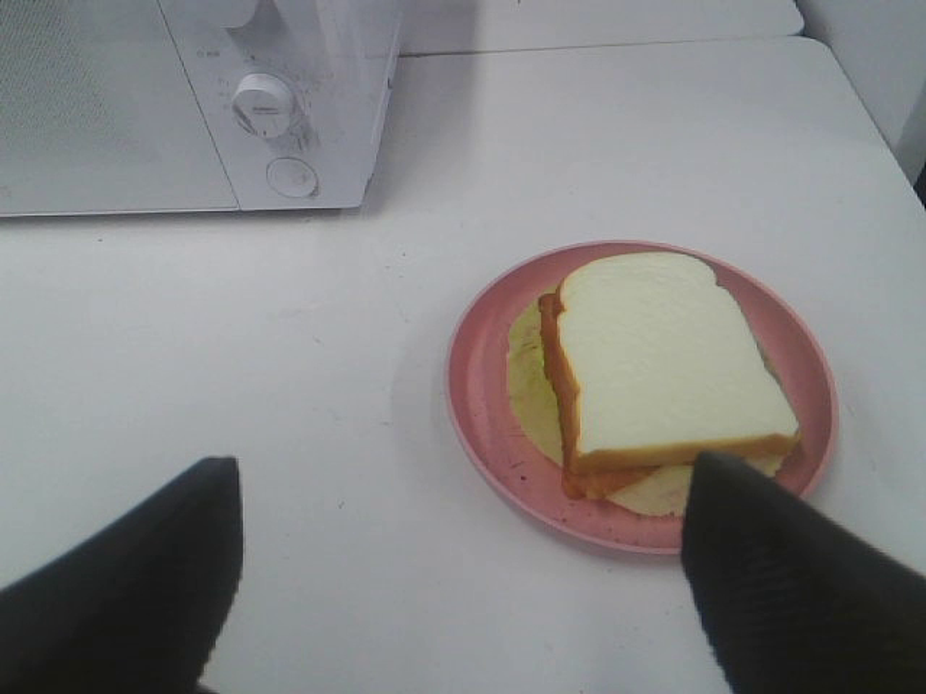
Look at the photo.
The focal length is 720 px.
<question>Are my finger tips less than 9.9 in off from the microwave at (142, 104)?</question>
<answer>no</answer>
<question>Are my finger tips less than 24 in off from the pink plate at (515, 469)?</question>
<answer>yes</answer>
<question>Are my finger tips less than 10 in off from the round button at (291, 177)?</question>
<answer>no</answer>
